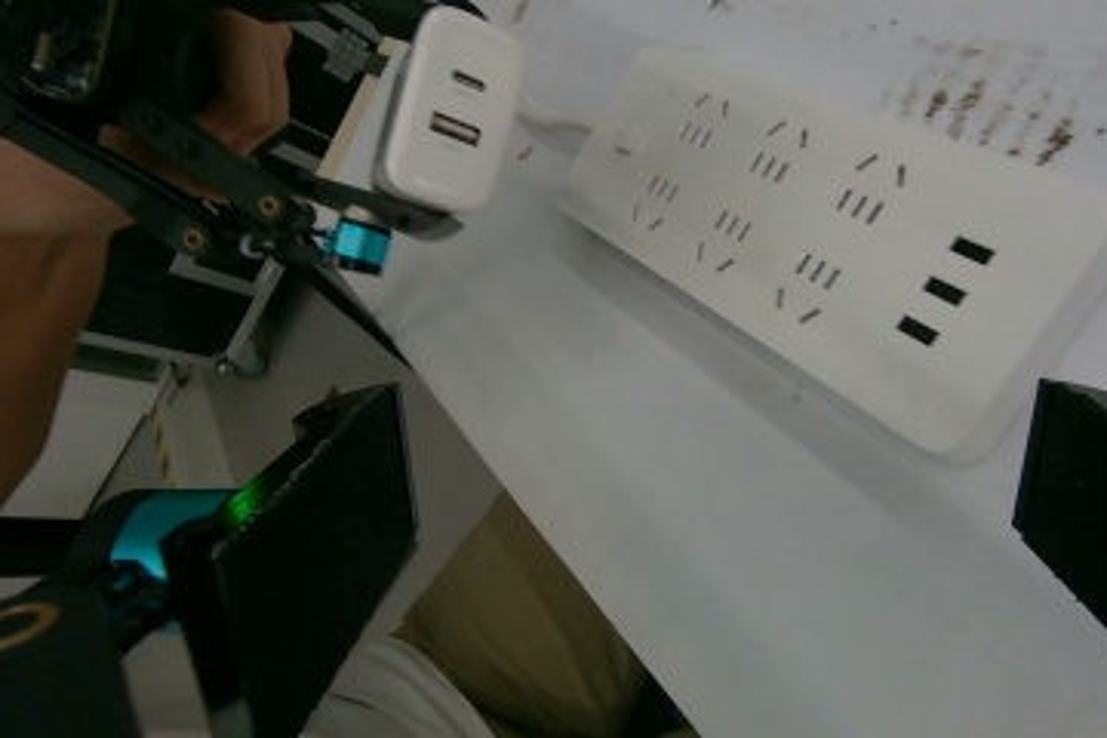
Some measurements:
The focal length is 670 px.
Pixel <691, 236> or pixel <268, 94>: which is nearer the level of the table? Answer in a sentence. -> Pixel <691, 236> is lower.
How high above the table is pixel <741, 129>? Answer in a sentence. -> Its height is 29 millimetres.
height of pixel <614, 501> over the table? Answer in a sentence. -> Its height is 0 millimetres.
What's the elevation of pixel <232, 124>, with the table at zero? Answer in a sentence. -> Its height is 159 millimetres.
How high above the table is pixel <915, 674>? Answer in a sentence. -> It's 0 millimetres up.
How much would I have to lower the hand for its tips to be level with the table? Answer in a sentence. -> I'd estimate 137 millimetres.
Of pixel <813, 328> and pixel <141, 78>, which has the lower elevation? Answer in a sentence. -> Pixel <813, 328> is lower.
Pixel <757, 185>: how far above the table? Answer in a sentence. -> It's 29 millimetres up.
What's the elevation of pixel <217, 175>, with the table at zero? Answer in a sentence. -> Its height is 170 millimetres.
